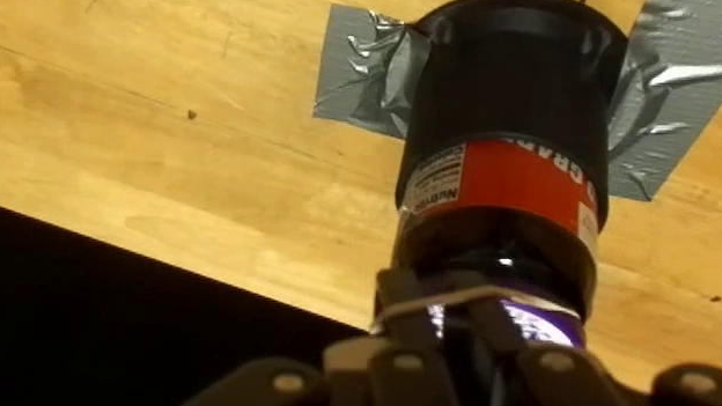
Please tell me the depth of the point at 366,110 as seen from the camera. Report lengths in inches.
15.5 in
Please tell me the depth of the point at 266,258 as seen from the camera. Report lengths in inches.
19.8 in
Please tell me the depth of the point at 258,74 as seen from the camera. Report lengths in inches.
15.3 in
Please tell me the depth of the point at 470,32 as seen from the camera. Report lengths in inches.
13.3 in
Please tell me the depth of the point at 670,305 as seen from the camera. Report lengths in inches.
18.6 in
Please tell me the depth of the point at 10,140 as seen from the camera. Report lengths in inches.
17.9 in
